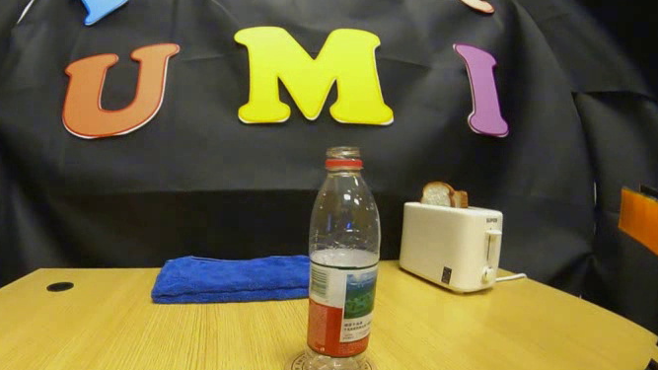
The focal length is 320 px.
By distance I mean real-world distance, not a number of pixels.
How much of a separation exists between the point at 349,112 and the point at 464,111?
304 mm

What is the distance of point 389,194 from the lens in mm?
684

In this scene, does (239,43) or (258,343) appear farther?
(239,43)

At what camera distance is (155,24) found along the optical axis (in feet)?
2.121

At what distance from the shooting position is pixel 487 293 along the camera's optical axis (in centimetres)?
49.7

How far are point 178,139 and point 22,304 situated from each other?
47.1 centimetres

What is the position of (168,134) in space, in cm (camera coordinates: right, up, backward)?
(-32.4, 13.5, -59.8)

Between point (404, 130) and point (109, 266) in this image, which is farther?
point (404, 130)

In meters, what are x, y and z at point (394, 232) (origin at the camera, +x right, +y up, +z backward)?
(0.148, -0.112, -0.690)

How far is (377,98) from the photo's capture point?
70.1 centimetres

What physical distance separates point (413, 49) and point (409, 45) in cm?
1.5

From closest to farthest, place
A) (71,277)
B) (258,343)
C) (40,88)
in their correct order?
(258,343) → (71,277) → (40,88)

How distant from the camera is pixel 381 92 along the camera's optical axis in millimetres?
705

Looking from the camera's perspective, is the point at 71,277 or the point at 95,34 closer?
the point at 71,277

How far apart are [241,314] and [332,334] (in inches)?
7.46

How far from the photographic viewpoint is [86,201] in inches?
20.90

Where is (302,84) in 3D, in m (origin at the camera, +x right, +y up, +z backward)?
(-0.044, 0.255, -0.673)

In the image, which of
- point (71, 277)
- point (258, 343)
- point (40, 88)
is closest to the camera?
point (258, 343)

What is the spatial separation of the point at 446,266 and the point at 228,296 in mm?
370

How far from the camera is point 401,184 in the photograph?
27.27 inches

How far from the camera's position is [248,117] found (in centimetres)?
64.2

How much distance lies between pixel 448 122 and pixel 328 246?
619 mm

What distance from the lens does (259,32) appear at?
2.210 feet
